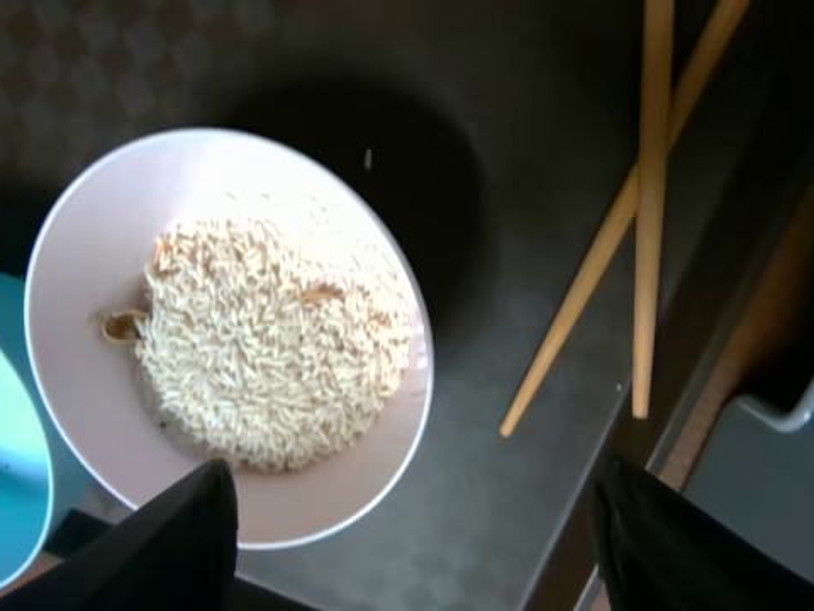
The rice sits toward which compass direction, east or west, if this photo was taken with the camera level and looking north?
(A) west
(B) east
A
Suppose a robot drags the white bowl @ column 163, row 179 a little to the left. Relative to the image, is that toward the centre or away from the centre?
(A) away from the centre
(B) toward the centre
A
